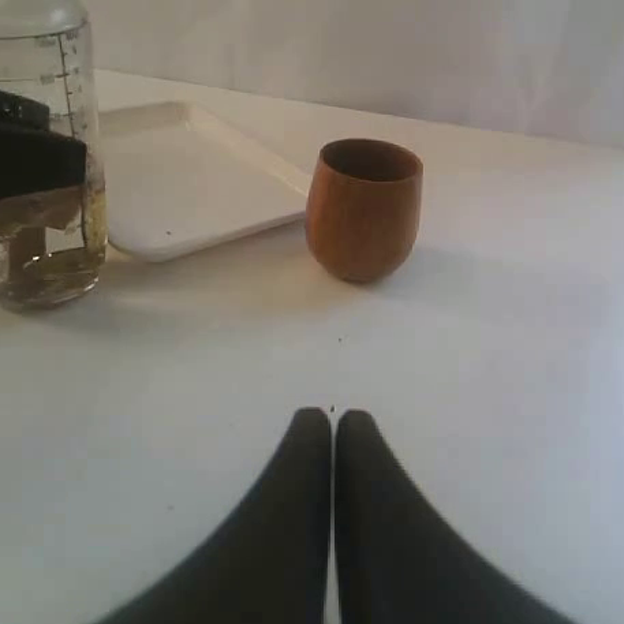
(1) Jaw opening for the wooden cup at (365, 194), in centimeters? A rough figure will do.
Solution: 7 centimeters
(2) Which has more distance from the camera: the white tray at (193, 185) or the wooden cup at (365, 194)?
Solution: the white tray
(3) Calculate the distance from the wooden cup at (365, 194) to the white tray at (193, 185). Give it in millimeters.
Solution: 191 millimeters
